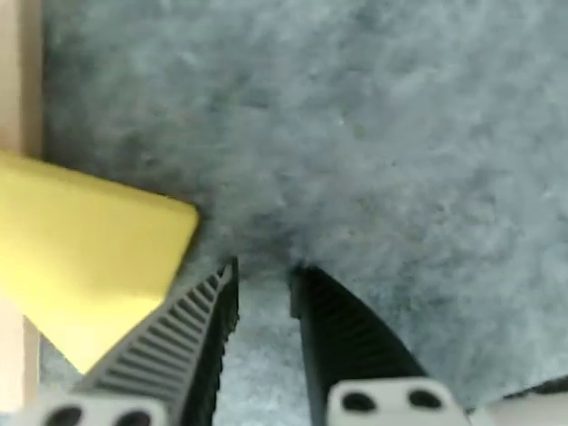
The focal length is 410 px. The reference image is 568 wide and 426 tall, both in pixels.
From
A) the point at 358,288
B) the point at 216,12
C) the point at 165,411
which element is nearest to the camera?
the point at 165,411

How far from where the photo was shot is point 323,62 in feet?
0.32

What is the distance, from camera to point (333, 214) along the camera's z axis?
11.2 cm

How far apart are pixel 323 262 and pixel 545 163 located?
63mm

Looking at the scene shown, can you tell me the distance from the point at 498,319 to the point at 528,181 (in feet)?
0.15

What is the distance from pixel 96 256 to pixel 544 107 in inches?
4.61

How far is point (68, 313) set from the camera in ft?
0.37

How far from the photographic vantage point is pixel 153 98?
10.1 cm

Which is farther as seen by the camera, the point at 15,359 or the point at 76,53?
the point at 15,359

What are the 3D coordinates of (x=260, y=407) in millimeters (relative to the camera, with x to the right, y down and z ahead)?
(-8, 68, 143)

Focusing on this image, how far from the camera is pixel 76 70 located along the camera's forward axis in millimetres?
99

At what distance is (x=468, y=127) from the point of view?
101 millimetres

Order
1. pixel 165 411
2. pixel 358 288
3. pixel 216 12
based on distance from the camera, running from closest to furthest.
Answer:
pixel 165 411
pixel 216 12
pixel 358 288

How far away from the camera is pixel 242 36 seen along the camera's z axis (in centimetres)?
9.5

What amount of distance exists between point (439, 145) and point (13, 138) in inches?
4.24

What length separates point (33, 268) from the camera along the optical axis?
105 mm

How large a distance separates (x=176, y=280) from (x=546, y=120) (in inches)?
4.25

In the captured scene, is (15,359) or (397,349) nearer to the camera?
(397,349)

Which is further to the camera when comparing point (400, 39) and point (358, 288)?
point (358, 288)

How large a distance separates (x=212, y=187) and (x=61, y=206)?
0.120ft

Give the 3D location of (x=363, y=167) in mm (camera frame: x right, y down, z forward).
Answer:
(21, -12, 107)

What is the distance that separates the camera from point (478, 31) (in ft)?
0.30

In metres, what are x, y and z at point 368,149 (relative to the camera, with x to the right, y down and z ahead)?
(0.022, -0.016, 0.105)
